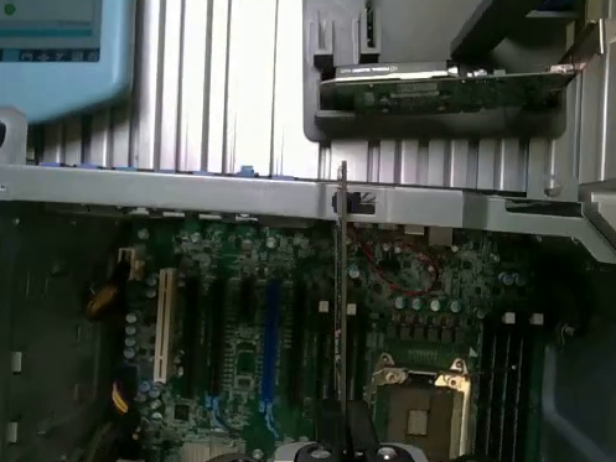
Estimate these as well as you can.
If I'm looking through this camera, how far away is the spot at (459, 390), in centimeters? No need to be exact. 37
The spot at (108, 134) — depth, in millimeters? 399
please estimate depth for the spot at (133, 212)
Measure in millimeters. 352
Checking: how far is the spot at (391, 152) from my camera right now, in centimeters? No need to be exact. 39
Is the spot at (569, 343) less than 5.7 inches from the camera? no
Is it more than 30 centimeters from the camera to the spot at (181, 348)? yes
